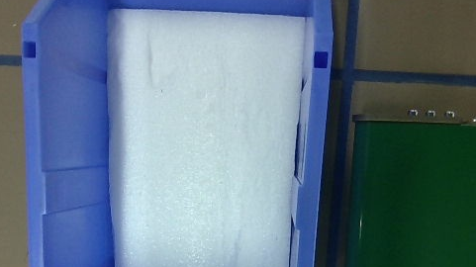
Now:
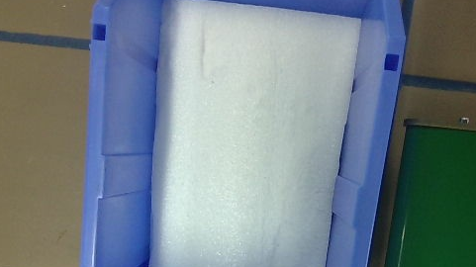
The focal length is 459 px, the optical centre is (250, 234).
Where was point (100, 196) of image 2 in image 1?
[44, 212]
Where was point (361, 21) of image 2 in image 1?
[305, 19]
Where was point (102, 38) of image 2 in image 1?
[33, 55]
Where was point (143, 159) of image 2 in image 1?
[97, 172]
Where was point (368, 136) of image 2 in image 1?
[306, 135]
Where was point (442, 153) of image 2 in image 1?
[392, 147]
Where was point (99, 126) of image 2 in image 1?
[37, 142]
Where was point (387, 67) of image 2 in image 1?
[316, 65]
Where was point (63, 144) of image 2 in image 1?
[23, 162]
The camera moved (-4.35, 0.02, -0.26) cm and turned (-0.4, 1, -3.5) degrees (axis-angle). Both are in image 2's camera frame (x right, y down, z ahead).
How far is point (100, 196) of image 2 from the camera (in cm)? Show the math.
Same point in image 1: (44, 212)
Lens distortion: small
With the camera's turn undone = (44, 212) rotated by (0.4, -1, 3.5) degrees = (36, 196)
Disparity in x = 36 - 100 = -64 px
Pixels from centre = 36 - 250 = -214 px
Depth = (focal length · move right - pixels from centre · move ahead) / disparity = (459 · (-4.35) - (-214) · (-0.26)) / (-64) = (-1996.65 - 55.64) / (-64) = -2052.29 / (-64) = 32.1 cm
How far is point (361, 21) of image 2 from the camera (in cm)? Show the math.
Same point in image 1: (305, 19)
Lens distortion: small
With the camera's turn undone = (305, 19) rotated by (0.4, -1, 3.5) degrees = (310, 19)
Disparity in x = 310 - 361 = -51 px
Pixels from centre = 310 - 250 = 60 px
Depth = (focal length · move right - pixels from centre · move ahead) / disparity = (459 · (-4.35) - 60 · (-0.26)) / (-51) = (-1996.65 - (-15.6)) / (-51) = -1981.05 / (-51) = 38.8 cm
